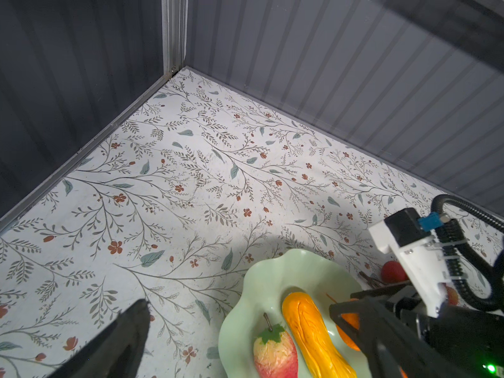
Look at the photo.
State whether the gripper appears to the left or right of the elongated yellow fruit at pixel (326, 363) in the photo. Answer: left
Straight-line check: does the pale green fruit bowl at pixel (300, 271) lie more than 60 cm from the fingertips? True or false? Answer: false
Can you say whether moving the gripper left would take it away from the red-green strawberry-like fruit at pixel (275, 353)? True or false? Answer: true
